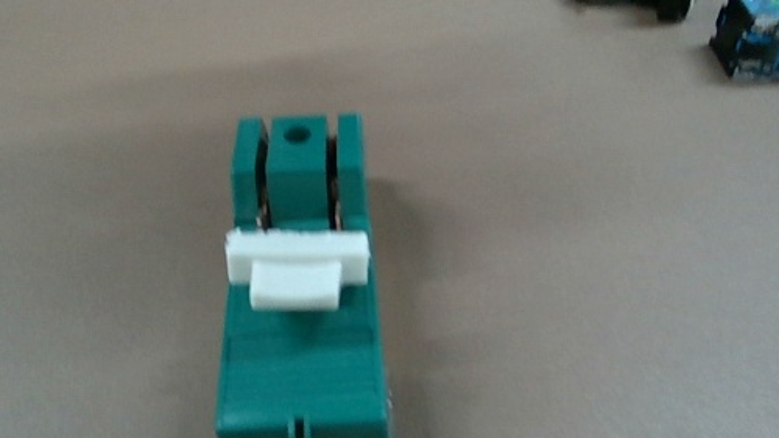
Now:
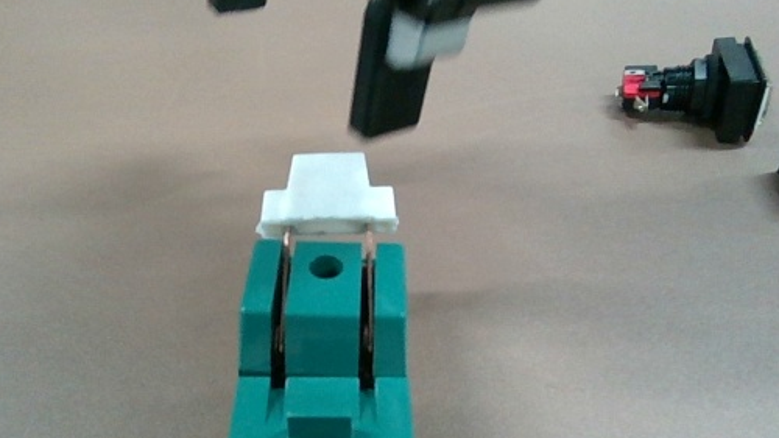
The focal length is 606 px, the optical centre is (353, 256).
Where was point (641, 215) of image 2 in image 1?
[582, 90]
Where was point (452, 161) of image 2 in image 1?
[415, 54]
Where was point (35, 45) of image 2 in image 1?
out of view
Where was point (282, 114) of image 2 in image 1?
[259, 24]
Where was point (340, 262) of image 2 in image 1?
[308, 130]
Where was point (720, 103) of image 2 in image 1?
out of view
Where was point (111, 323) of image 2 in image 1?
[126, 209]
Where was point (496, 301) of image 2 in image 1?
[451, 168]
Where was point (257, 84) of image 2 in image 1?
out of view
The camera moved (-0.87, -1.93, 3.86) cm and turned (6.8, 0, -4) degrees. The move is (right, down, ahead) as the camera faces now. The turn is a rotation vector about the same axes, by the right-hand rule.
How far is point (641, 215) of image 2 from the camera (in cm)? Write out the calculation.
In image 1: (582, 90)
Lens distortion: small
With the camera's turn undone = (582, 90) rotated by (-6.8, 0, 4) degrees = (585, 181)
Shift in x = 585 - 641 = -56 px
Pixels from centre = 585 - 353 = 232 px
Depth = (focal length * move right - pixels from centre * move ahead) / shift = (606 * (-0.87) - 232 * 3.86) / (-56) = (-527.22 - 895.52) / (-56) = -1422.74 / (-56) = 25.4 cm
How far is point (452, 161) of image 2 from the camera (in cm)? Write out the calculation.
In image 1: (415, 54)
Lens distortion: small
With the camera's turn undone = (415, 54) rotated by (-6.8, 0, 4) degrees = (424, 136)
Shift in x = 424 - 452 = -28 px
Pixels from centre = 424 - 353 = 71 px
Depth = (focal length * move right - pixels from centre * move ahead) / shift = (606 * (-0.87) - 71 * 3.86) / (-28) = (-527.22 - 274.06) / (-28) = -801.28 / (-28) = 28.6 cm
